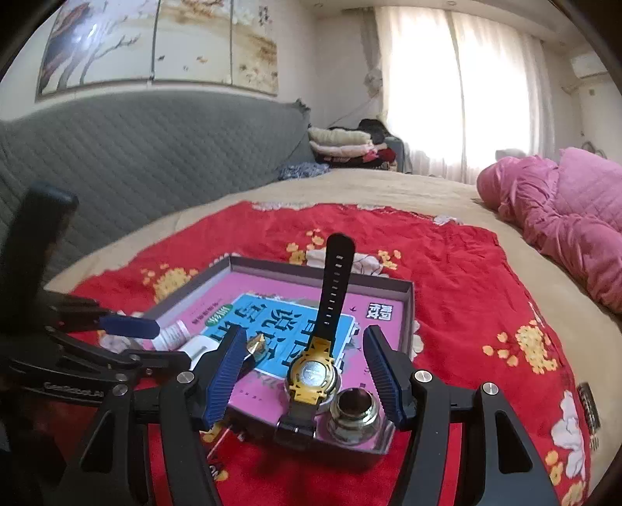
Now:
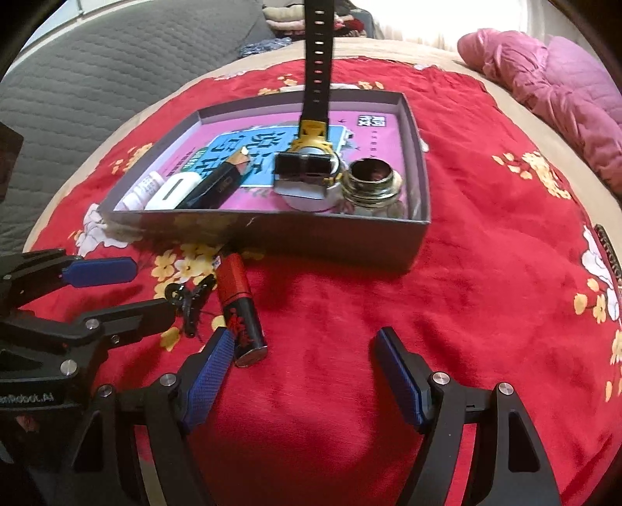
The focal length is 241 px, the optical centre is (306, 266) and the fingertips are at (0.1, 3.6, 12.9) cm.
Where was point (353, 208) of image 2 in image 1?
[336, 427]
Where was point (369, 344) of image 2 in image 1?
out of view
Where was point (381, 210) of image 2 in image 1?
[357, 432]
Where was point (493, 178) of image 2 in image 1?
[477, 376]
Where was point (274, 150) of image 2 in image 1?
[288, 337]
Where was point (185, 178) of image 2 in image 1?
[207, 346]
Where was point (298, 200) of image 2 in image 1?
[297, 404]
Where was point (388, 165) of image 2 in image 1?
[370, 398]
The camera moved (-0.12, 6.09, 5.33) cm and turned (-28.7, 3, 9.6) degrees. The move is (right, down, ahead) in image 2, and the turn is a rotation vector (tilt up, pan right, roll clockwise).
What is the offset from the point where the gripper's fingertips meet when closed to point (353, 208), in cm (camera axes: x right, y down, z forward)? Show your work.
Match in image 1: (336, 427)
Lens distortion: too large to triangulate
Depth by eye ≈ 13.4 cm
Right of the camera ≈ 2.7 cm
Down from the camera ≈ -3.4 cm
From the fingertips = (right, down, depth) - fingertips = (2.7, -3.4, 13.4) - (0.1, 3.6, 12.9) = (2.6, -7.0, 0.5) cm
Would the fingertips close on that exact spot? no
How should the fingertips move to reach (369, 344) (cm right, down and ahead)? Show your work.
Match in image 1: out of view, so can't triangulate
Depth by eye ≈ 11.6 cm
Right of the camera ≈ 3.2 cm
Down from the camera ≈ 4.0 cm
From the fingertips = (right, down, depth) - fingertips = (3.2, 4.0, 11.6) - (0.1, 3.6, 12.9) = (3.1, 0.4, -1.3) cm
Would the fingertips close on that exact spot? maybe
